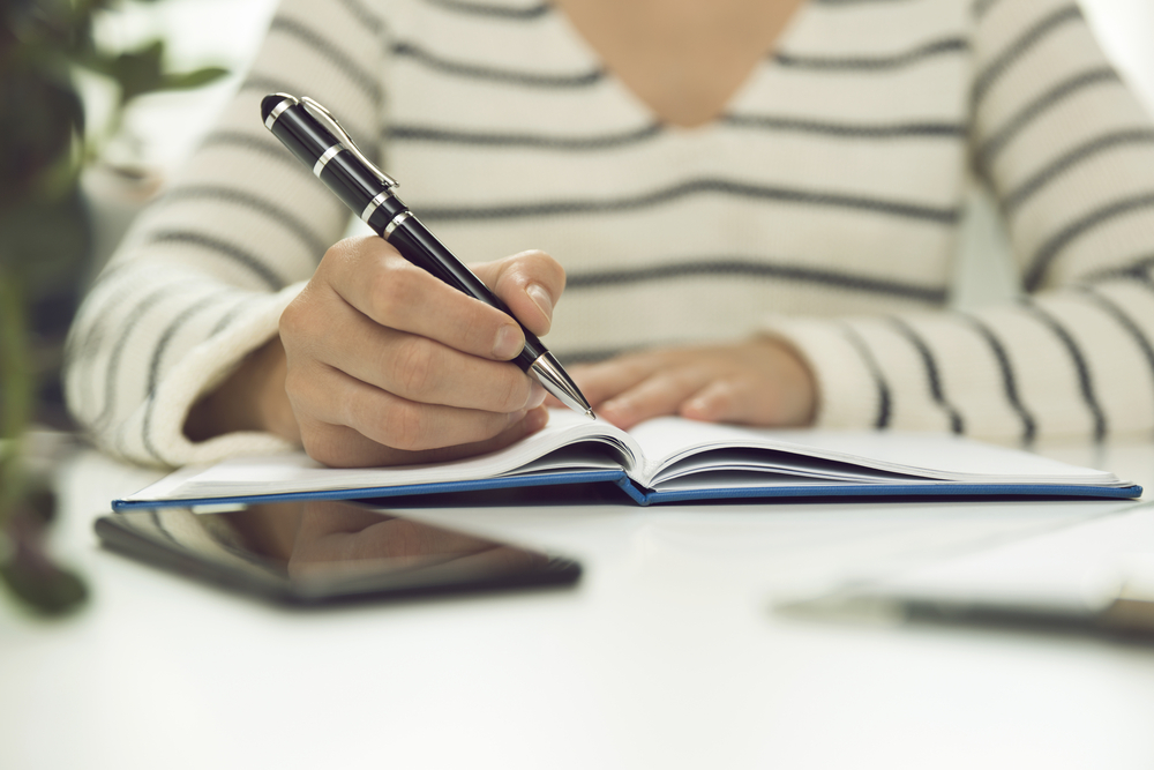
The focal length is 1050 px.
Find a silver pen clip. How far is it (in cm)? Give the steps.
Position in the image: (345, 139)
Endpoints: (302, 96), (392, 186)
Apparent size = √((392 − 302)² + (186 − 96)²) = 127 px
Physical size ≈ 3.7 cm
Distance = focal length × physical size / apparent size = 1050 × 3.7 / 127 = 30.6 cm
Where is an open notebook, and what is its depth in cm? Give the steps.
Position in the image: (667, 465)
Endpoints: (113, 507), (1138, 486)
Apparent size = √((1138 − 113)² + (507 − 486)²) = 1025 px
Physical size ≈ 29.2 cm
Distance = focal length × physical size / apparent size = 1050 × 29.2 / 1025 = 29.9 cm
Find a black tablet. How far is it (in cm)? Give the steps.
Position in the image: (328, 553)
Endpoints: (96, 532), (577, 570)
Apparent size = √((577 − 96)² + (570 − 532)²) = 482 px
Physical size ≈ 11.4 cm
Distance = focal length × physical size / apparent size = 1050 × 11.4 / 482 = 24.8 cm
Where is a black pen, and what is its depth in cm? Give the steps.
Position in the image: (395, 218)
Endpoints: (270, 94), (591, 412)
Apparent size = √((591 − 270)² + (412 − 94)²) = 452 px
Physical size ≈ 12.9 cm
Distance = focal length × physical size / apparent size = 1050 × 12.9 / 452 = 30.0 cm
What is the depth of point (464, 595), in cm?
22.8
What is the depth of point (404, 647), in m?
0.208
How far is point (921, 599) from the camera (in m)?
0.218
